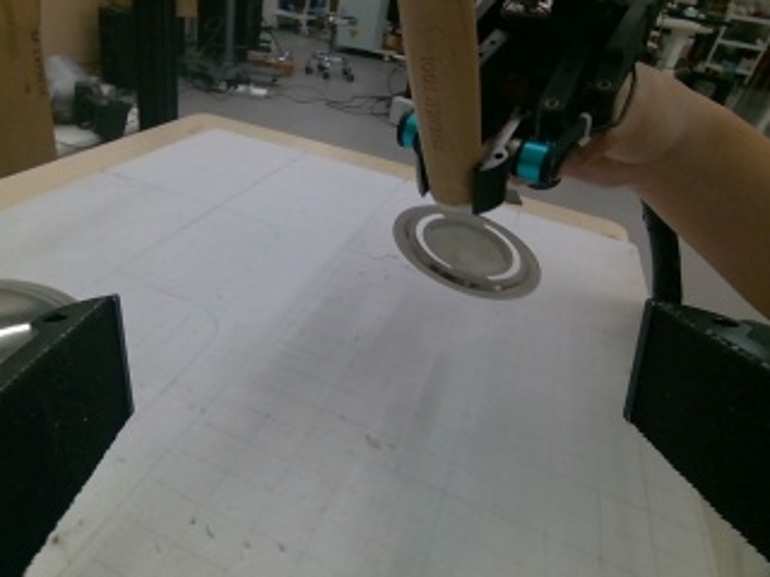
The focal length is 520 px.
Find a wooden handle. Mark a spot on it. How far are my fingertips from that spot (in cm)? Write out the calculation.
Where the fingertips would meet: at (369, 323), depth: about 11.4 cm
Wooden handle: at (436, 66), depth: about 16.4 cm
Ahead = object depth - fingertip depth = 16.4 - 11.4 = 5.0 cm
Right of the fingertips: about 2.6 cm
Down from the fingertips: about -7.8 cm
Total distance = sqrt(ahead^2 + right^2 + down^2) = sqrt(5.0^2 + 2.6^2 + (-7.8)^2) = 9.6 cm
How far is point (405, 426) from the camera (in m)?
0.28
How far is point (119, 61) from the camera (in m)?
2.79
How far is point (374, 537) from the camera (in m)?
0.23
